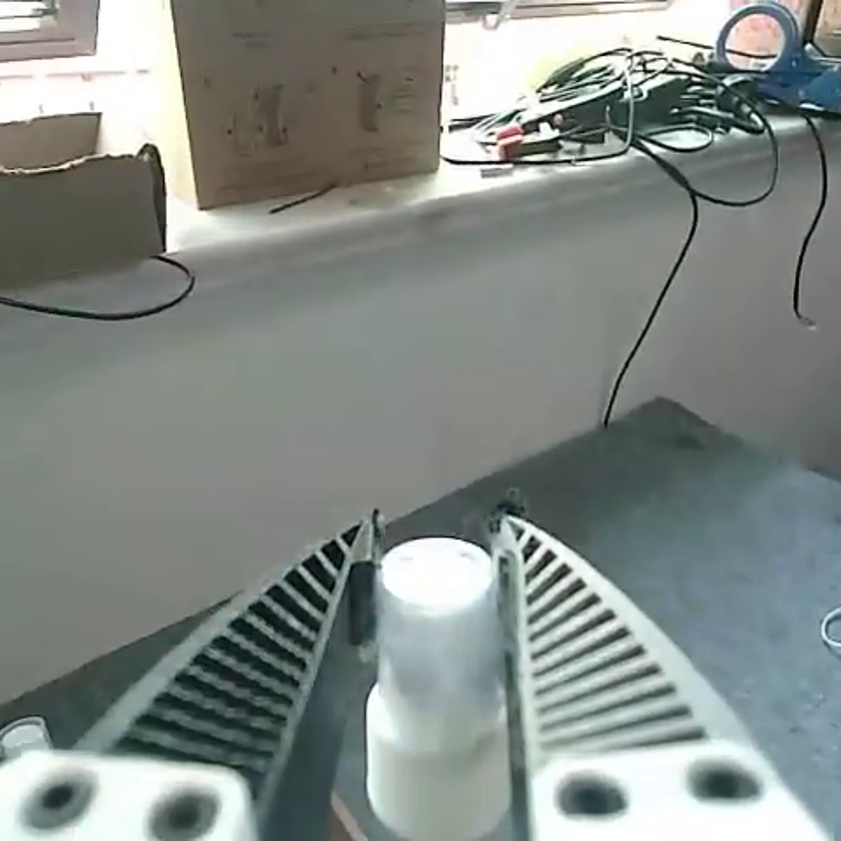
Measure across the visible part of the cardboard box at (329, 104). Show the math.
Physical size ≈ 18.1 cm
Endpoints: (162, 104), (438, 104)
Size in the image = 438 - 162 = 276 px
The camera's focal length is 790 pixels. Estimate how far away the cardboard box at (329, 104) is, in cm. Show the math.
Depth = focal length × physical size / size in the image = 790 × 18.1 / 276 = 51.8 cm
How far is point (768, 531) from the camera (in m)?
0.614
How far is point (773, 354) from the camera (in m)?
0.909
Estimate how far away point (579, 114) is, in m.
0.627
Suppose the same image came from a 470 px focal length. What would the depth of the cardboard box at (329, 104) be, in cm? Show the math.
Depth = focal length × physical size / size in the image = 470 × 18.1 / 276 = 30.8 cm
